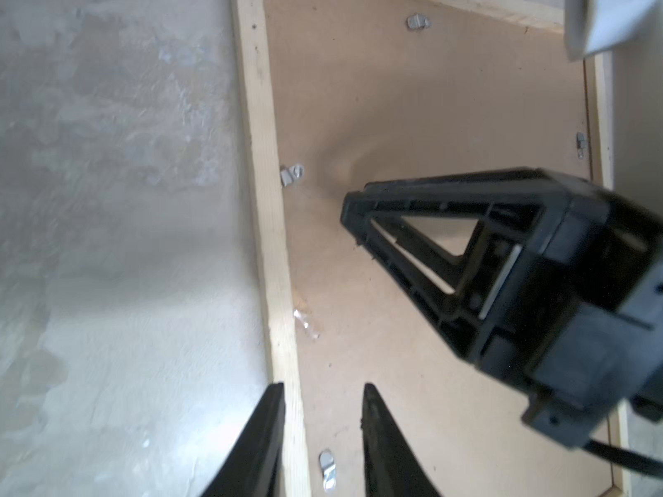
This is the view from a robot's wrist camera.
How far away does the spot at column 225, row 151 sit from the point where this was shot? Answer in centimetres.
Looks like 15.4 centimetres.
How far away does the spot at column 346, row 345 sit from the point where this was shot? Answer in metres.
Approximately 0.184 metres.
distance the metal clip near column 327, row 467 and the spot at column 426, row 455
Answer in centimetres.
8.1 centimetres
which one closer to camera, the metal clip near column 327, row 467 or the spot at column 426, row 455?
The metal clip near column 327, row 467 is the nearer one.
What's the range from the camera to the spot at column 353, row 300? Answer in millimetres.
The spot at column 353, row 300 sits about 186 millimetres away.
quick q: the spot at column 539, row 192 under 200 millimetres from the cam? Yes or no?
yes
